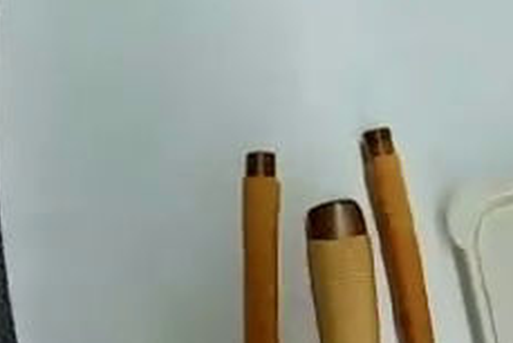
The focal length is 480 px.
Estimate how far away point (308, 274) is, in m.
0.124
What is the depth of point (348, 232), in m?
0.120
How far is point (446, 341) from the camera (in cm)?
12.0
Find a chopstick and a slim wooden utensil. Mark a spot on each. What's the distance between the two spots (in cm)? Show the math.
Chopstick: pixel (258, 187), depth ≈ 12.3 cm
Slim wooden utensil: pixel (337, 243), depth ≈ 11.9 cm
Gap across the image ≈ 2.5 cm
Depth gap = 12.3 − 11.9 = 0.4 cm
Total distance = √(gap across the image² + depth gap²) = √(2.5² + 0.4²) = 2.5 cm
